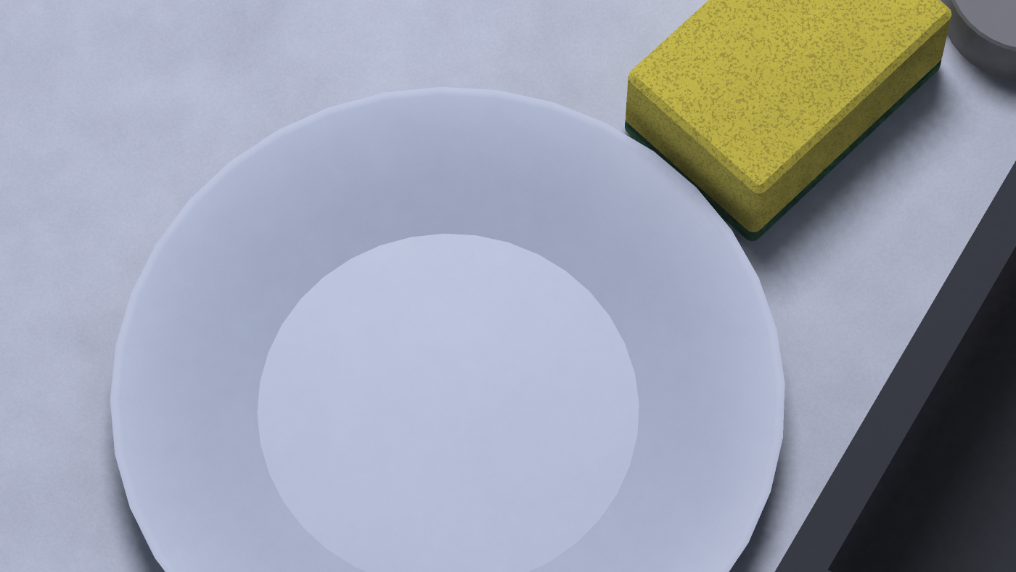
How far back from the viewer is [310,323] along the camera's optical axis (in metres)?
1.367

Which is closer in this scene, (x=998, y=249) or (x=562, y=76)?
(x=998, y=249)

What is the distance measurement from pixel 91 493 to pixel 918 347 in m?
0.264

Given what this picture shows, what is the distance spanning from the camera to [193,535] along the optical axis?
132.8cm

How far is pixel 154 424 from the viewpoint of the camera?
4.402 feet

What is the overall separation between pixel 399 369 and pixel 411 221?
51 mm

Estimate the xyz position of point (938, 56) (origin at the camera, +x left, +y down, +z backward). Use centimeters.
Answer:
(-13.9, -7.4, -139.5)

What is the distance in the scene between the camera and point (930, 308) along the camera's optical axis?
129.3 centimetres

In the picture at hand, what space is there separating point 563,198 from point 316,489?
0.406ft

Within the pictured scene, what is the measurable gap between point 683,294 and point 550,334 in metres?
0.044

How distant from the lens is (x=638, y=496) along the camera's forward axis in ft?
4.404

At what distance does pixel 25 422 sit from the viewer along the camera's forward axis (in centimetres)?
135.8

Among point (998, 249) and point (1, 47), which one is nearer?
point (998, 249)

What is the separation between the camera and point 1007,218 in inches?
51.38

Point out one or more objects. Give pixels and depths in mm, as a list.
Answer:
- sponge [778, 94]: 1360 mm

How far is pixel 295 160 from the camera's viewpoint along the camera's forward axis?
1.376m

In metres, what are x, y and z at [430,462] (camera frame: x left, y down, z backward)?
(0.024, 0.055, -1.349)
